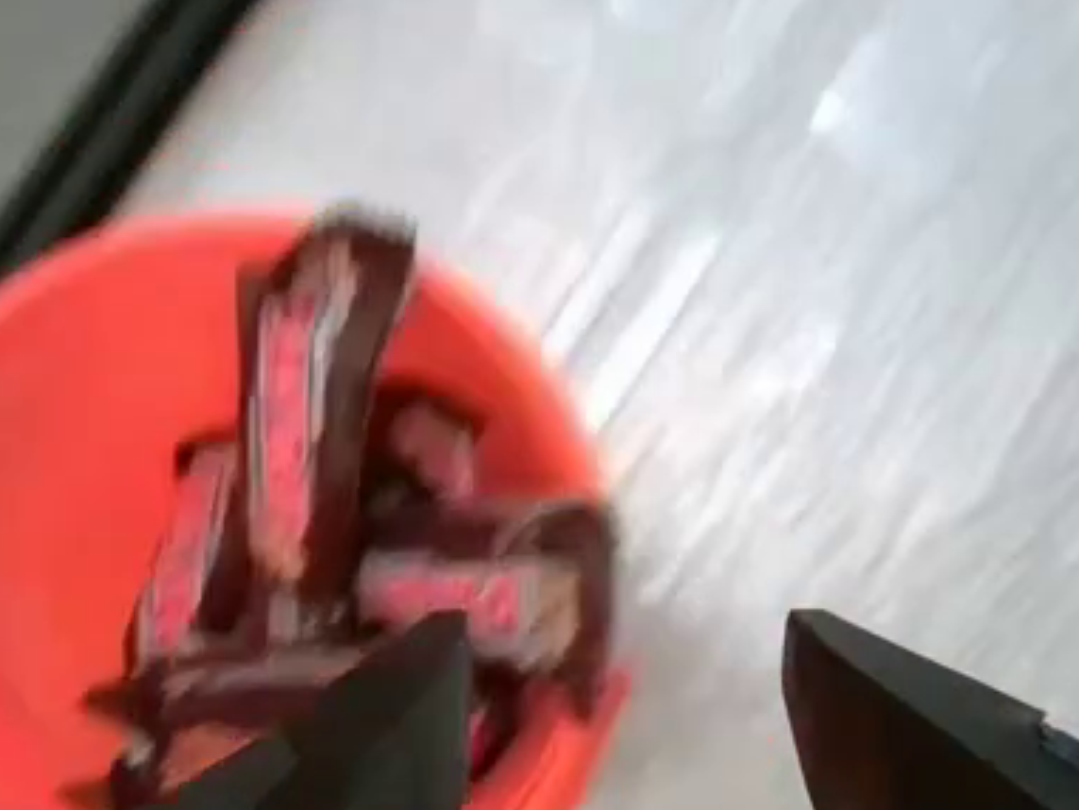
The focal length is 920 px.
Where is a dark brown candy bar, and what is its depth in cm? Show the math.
Location: (324, 310)
Endpoints: (260, 647), (342, 213)
Apparent size = sqrt((342 - 260)^2 + (647 - 213)^2) = 442 px
True size: about 9.1 cm
Depth = focal length * true size / apparent size = 920 * 9.1 / 442 = 18.9 cm
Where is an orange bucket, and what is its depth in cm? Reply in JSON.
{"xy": [4, 499], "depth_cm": 20.1}
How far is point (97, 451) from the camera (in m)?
0.215
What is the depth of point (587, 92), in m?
0.298
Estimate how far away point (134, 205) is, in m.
0.299
